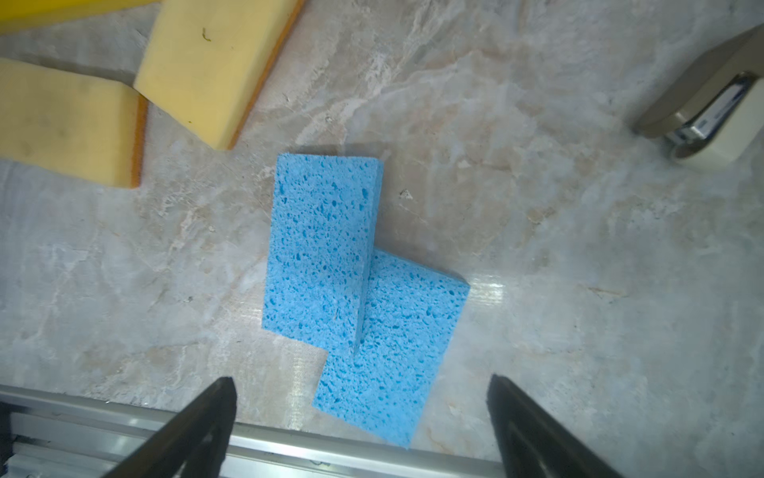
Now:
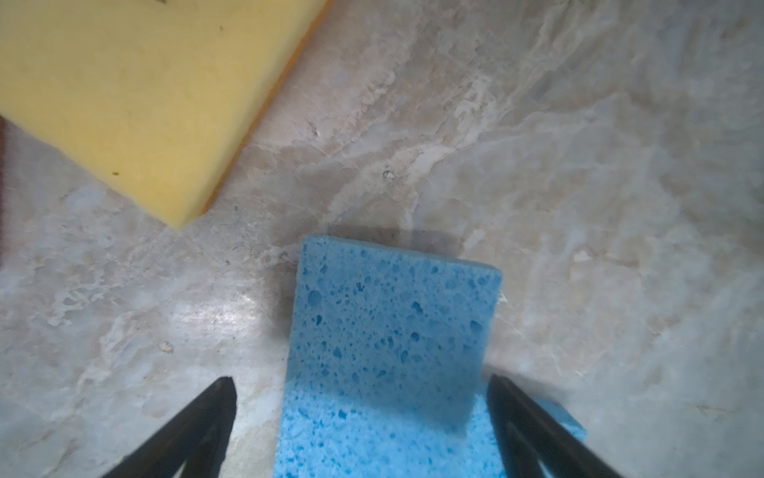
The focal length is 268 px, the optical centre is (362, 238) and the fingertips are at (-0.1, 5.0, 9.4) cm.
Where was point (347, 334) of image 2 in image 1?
[299, 207]
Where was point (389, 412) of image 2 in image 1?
[322, 252]
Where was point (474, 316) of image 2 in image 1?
[364, 186]
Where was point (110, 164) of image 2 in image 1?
[187, 117]
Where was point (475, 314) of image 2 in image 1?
[364, 184]
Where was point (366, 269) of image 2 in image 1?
[308, 167]
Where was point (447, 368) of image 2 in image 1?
[351, 220]
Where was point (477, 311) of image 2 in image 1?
[365, 183]
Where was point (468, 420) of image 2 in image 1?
[365, 251]
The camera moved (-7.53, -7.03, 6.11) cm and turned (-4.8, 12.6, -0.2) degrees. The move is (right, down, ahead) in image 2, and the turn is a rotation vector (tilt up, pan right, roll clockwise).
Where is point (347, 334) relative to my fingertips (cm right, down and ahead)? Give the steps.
In image 1: (299, 207)
Lens distortion: small
With the camera's turn undone = (299, 207) rotated by (4.8, -12.6, 0.2) degrees = (231, 180)
Parallax in y = 180 - 334 = -154 px
Pixels from centre = 180 - 238 = -58 px
Depth = (focal length * move down - pixels from centre * move ahead) / parallax = (268 * (-7.03) - (-58) * 6.11) / (-154) = (-1884.04 - (-354.38)) / (-154) = -1529.66 / (-154) = 9.9 cm
Right of the camera: about -0.5 cm
Down from the camera: about 3.3 cm
Offset = (right, down, depth) - fingertips = (-0.5, 3.3, 9.9) - (-0.1, 5.0, 9.4) = (-0.4, -1.7, 0.5) cm
Would closing now pinch that exact spot? maybe
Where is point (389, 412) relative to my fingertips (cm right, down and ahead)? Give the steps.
In image 1: (322, 252)
Lens distortion: small
With the camera's turn undone = (322, 252) rotated by (4.8, -12.6, 0.2) degrees = (259, 229)
Parallax in y = 229 - 412 = -183 px
Pixels from centre = 229 - 238 = -9 px
Depth = (focal length * move down - pixels from centre * move ahead) / parallax = (268 * (-7.03) - (-9) * 6.11) / (-183) = (-1884.04 - (-54.99)) / (-183) = -1829.05 / (-183) = 10.0 cm
Right of the camera: about 1.0 cm
Down from the camera: about 6.0 cm
Offset = (right, down, depth) - fingertips = (1.0, 6.0, 10.0) - (-0.1, 5.0, 9.4) = (1.1, 1.0, 0.6) cm
Would closing now pinch that exact spot? maybe
